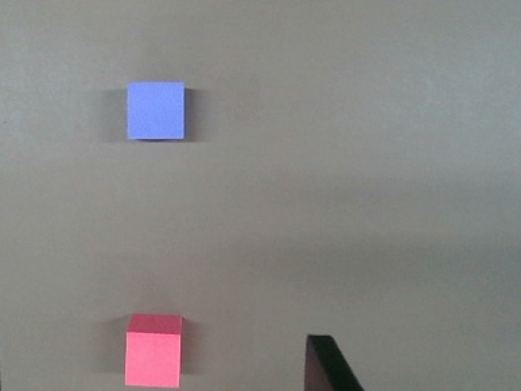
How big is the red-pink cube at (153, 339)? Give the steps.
True size ≈ 7.9 cm
Edge pixels: (152, 385), (155, 314)
Apparent size = √((155 − 152)² + (385 − 314)²) = 71 px
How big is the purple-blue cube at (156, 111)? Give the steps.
True size ≈ 6.0 cm
Edge pixels: (156, 82), (156, 139)
Apparent size = 139 − 82 = 57 px
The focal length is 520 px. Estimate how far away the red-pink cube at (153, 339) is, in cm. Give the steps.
Depth = focal length × true size ÷ apparent size = 520 × 7.9 ÷ 71 = 57.9 cm
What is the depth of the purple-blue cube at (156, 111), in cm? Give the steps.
Depth = focal length × true size ÷ apparent size = 520 × 6.0 ÷ 57 = 54.7 cm
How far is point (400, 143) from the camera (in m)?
0.621
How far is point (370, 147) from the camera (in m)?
0.621
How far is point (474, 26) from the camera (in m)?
0.613
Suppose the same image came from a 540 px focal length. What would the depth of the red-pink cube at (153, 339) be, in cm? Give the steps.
Depth = focal length × true size ÷ apparent size = 540 × 7.9 ÷ 71 = 60.1 cm
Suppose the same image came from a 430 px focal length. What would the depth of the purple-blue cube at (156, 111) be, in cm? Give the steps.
Depth = focal length × true size ÷ apparent size = 430 × 6.0 ÷ 57 = 45.3 cm
